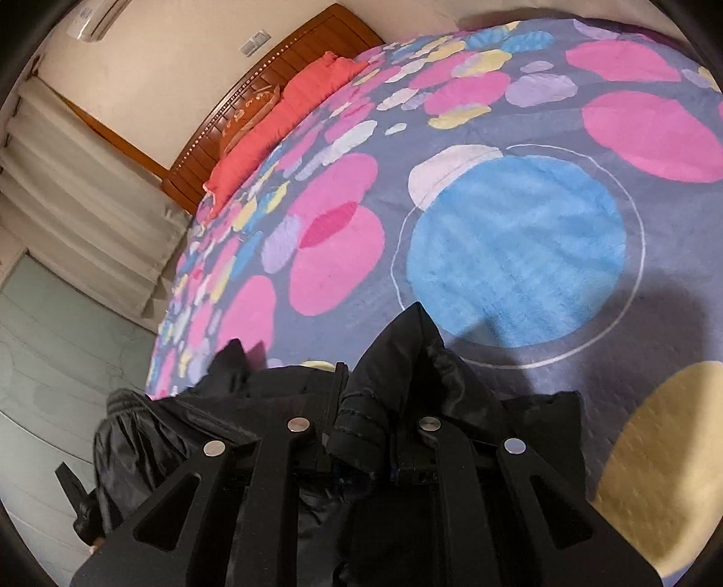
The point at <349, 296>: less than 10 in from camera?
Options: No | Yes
Yes
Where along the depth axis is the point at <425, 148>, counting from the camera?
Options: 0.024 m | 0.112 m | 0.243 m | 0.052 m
0.243 m
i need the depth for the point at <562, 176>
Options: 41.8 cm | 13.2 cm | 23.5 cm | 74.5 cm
13.2 cm
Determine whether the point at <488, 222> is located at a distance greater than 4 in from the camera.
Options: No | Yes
Yes
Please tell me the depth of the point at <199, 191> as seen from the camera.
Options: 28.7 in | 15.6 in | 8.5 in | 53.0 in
53.0 in
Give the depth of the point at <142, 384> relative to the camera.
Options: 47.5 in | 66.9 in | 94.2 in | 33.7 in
66.9 in
